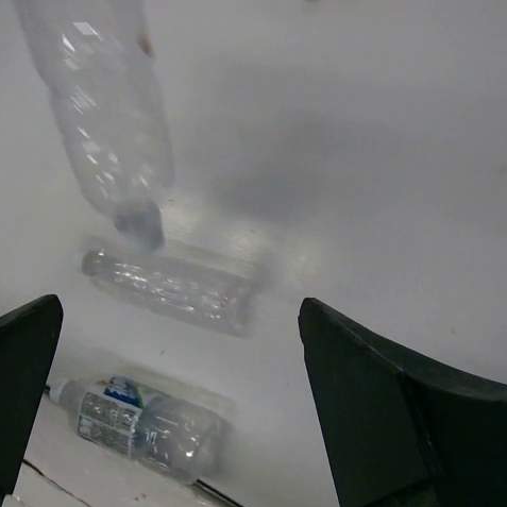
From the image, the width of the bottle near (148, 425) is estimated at 7.3 centimeters.
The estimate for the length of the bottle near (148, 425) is 20.7 centimeters.
